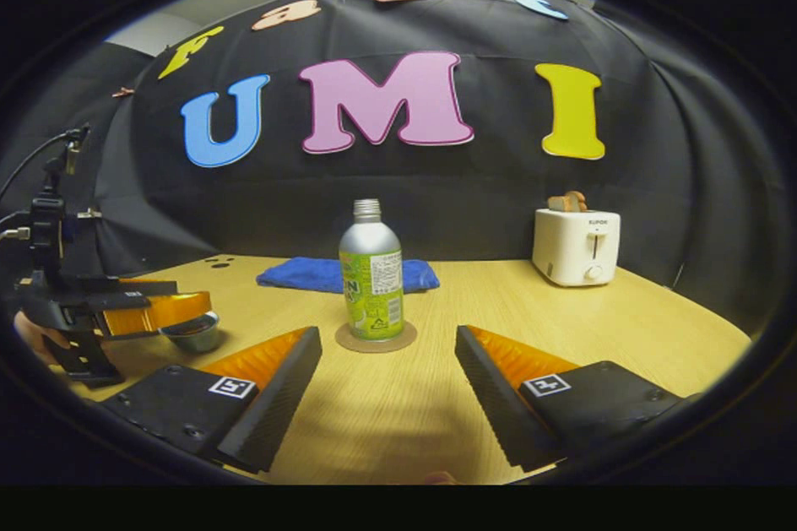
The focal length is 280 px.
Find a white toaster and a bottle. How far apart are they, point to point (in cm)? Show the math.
White toaster: pixel (577, 246), depth ≈ 39.2 cm
Bottle: pixel (370, 272), depth ≈ 28.2 cm
Gap in the image plane ≈ 35.3 cm
Depth gap = 39.2 − 28.2 = 11.0 cm
Distance = √(gap in the image plane² + depth gap²) = √(35.3² + 11.0²) = 37.0 cm
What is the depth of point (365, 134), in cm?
59.2
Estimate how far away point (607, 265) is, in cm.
38.6
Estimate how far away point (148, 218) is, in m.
0.644
